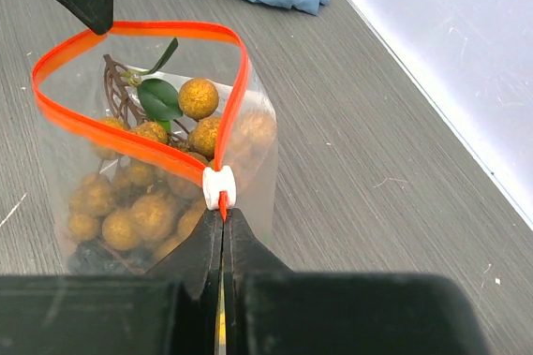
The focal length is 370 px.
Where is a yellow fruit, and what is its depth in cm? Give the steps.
Location: (199, 96)
Endpoints: (189, 80), (207, 116)
Span in the image = sqrt((207 - 189)^2 + (116 - 80)^2) = 40 px
Physical span ≈ 2.6 cm
Distance from the camera = focal length * physical span / span in the image = 370 * 2.6 / 40 = 24.1 cm
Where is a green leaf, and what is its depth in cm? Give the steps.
Location: (156, 96)
Endpoints: (140, 104), (177, 95)
Span in the image = sqrt((177 - 140)^2 + (104 - 95)^2) = 38 px
Physical span ≈ 2.7 cm
Distance from the camera = focal length * physical span / span in the image = 370 * 2.7 / 38 = 26.3 cm
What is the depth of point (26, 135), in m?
0.41
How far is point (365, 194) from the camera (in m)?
0.46
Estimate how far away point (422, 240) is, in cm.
44.7
